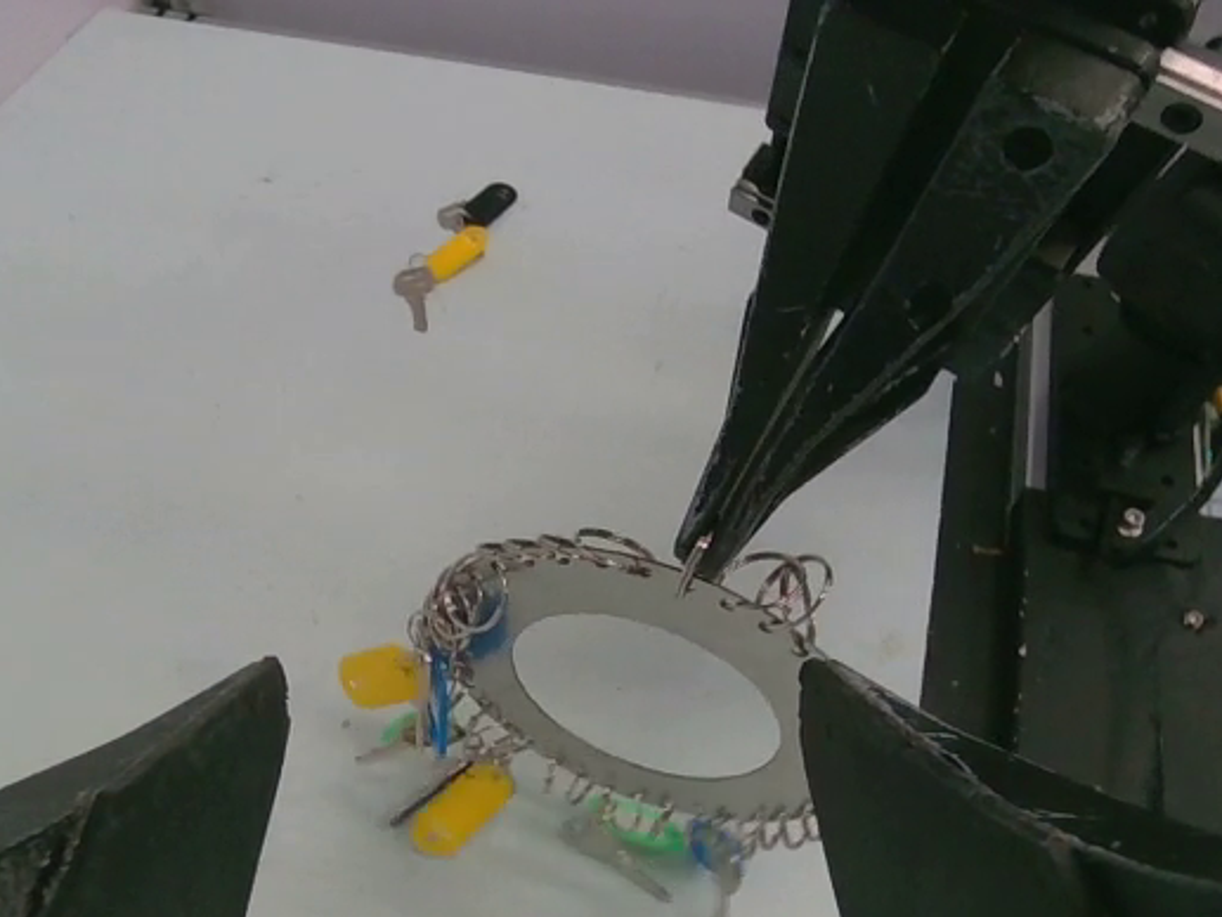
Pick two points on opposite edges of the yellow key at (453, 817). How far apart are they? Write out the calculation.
Physical size ≈ 4.8 cm
Edges: (420, 849), (504, 769)
Size in pixels = sqrt((504 - 420)^2 + (849 - 769)^2) = 116 px
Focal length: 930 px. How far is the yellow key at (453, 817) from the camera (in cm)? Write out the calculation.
Distance = focal length * physical size / size in pixels = 930 * 4.8 / 116 = 38.5 cm
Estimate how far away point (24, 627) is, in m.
0.450
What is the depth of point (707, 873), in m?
0.383
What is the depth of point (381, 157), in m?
0.645
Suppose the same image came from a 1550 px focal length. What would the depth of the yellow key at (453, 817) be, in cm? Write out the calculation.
Distance = focal length * physical size / size in pixels = 1550 * 4.8 / 116 = 64.1 cm
